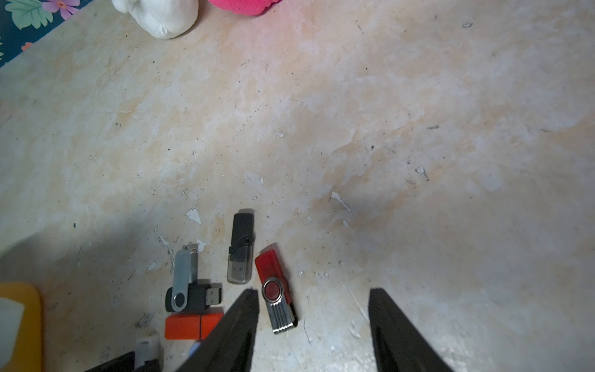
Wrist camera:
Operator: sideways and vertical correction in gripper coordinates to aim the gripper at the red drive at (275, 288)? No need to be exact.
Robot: 3cm left / 5cm down.
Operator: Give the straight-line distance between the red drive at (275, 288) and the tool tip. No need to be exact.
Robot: Approximately 8cm.
